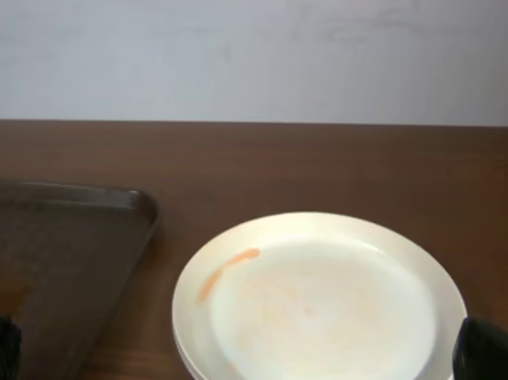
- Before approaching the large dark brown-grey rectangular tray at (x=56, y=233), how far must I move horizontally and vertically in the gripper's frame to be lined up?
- left by 0.166 metres; down by 0.156 metres
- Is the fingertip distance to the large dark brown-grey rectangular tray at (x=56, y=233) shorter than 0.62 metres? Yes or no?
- yes
